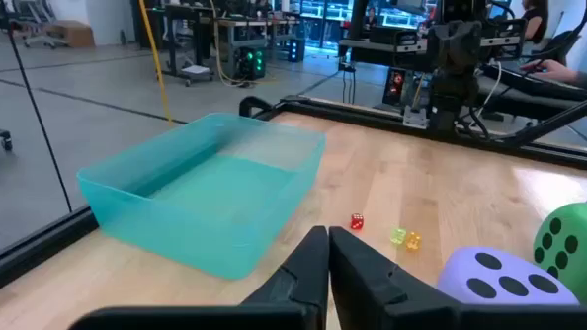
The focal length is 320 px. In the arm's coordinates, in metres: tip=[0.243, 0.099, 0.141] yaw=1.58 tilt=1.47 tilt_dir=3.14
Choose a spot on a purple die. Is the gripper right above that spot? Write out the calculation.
Purple die: at (487, 277)
Spot straight below the gripper: below the picture
Offset right in the picture ≈ 0.120 m
Offset up in the picture ≈ 0.069 m
Picture right, in the arm's axes = (cos(yaw), sin(yaw)) = (cos(1.58), sin(1.58)) = (-0.009, 1.000)
Picture up, in the arm's axes = (-sin(yaw), cos(yaw)) = (-1.000, -0.009)
Move = offset right · picture right + offset up · picture up = 0.120 · (-0.009, 1.000) + 0.069 · (-1.000, -0.009) = (-0.070, 0.119) m
Goal = tip + move = (0.243, 0.099) + (-0.070, 0.119) = (0.173, 0.218) m
Distance to move = √((-0.070)² + 0.119²) = 0.138 m
Lined up (within 0.02 m)? 0.138 ≥ 0.02, so no
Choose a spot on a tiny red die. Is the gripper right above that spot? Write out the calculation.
Tiny red die: at (358, 217)
Spot straight below the gripper: below the picture
Offset right in the picture ≈ 0.071 m
Offset up in the picture ≈ 0.227 m
Picture right, in the arm's axes = (cos(yaw), sin(yaw)) = (cos(1.58), sin(1.58)) = (-0.009, 1.000)
Picture up, in the arm's axes = (-sin(yaw), cos(yaw)) = (-1.000, -0.009)
Move = offset right · picture right + offset up · picture up = 0.071 · (-0.009, 1.000) + 0.227 · (-1.000, -0.009) = (-0.228, 0.069) m
Goal = tip + move = (0.243, 0.099) + (-0.228, 0.069) = (0.015, 0.168) m
Distance to move = √((-0.228)² + 0.069²) = 0.238 m
Lined up (within 0.02 m)? 0.238 ≥ 0.02, so no
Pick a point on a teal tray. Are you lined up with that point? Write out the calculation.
Teal tray: at (195, 196)
Spot straight below the gripper: below the picture
Offset right in the picture ≈ -0.128 m
Offset up in the picture ≈ 0.258 m
Picture right, in the arm's axes = (cos(yaw), sin(yaw)) = (cos(1.58), sin(1.58)) = (-0.009, 1.000)
Picture up, in the arm's axes = (-sin(yaw), cos(yaw)) = (-1.000, -0.009)
Move = offset right · picture right + offset up · picture up = -0.128 · (-0.009, 1.000) + 0.258 · (-1.000, -0.009) = (-0.257, -0.130) m
Goal = tip + move = (0.243, 0.099) + (-0.257, -0.130) = (-0.014, -0.031) m
Distance to move = √((-0.257)² + (-0.130)²) = 0.288 m
Lined up (within 0.02 m)? 0.288 ≥ 0.02, so no
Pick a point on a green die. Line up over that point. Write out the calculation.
Green die: at (573, 240)
Spot straight below the gripper: below the picture
Offset right in the picture ≈ 0.247 m
Offset up in the picture ≈ 0.144 m
Picture right, in the arm's axes = (cos(yaw), sin(yaw)) = (cos(1.58), sin(1.58)) = (-0.009, 1.000)
Picture up, in the arm's axes = (-sin(yaw), cos(yaw)) = (-1.000, -0.009)
Move = offset right · picture right + offset up · picture up = 0.247 · (-0.009, 1.000) + 0.144 · (-1.000, -0.009) = (-0.146, 0.246) m
Goal = tip + move = (0.243, 0.099) + (-0.146, 0.246) = (0.097, 0.345) m
Distance to move = √((-0.146)² + 0.246²) = 0.286 m
Lined up to begin with (within 0.02 m)? 0.286 ≥ 0.02, so no
